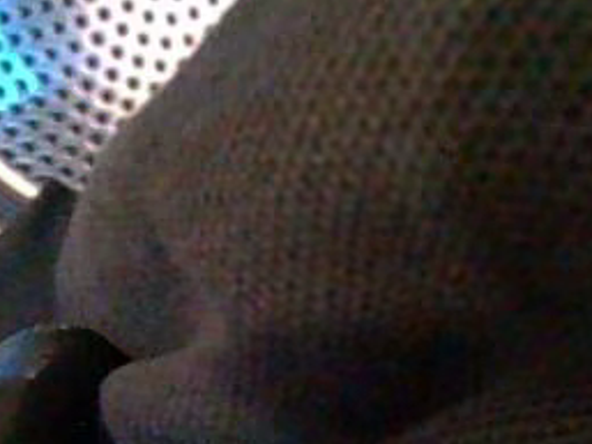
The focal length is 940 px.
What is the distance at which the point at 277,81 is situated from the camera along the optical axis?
62 millimetres

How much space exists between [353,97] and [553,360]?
2.0 centimetres

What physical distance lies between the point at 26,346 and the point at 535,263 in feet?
0.16

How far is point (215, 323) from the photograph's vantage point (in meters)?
0.07

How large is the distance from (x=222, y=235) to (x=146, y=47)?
44.0cm

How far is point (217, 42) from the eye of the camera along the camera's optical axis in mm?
71

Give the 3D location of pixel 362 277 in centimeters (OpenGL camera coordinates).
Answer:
(0.4, -0.4, -5.8)

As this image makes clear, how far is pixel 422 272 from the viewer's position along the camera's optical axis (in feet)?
0.19

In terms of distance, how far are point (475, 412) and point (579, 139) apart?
1.8cm

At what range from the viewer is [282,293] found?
0.201 ft

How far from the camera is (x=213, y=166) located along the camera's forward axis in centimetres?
6.5

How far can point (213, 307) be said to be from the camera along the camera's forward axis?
0.216 feet

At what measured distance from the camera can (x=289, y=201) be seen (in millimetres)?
60

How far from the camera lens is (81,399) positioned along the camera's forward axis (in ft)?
0.27

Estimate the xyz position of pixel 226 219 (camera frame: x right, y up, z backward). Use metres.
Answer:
(-0.005, 0.000, -0.064)

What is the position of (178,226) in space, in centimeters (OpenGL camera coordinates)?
(-0.9, 0.0, -6.8)

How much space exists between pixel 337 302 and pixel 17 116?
456 mm
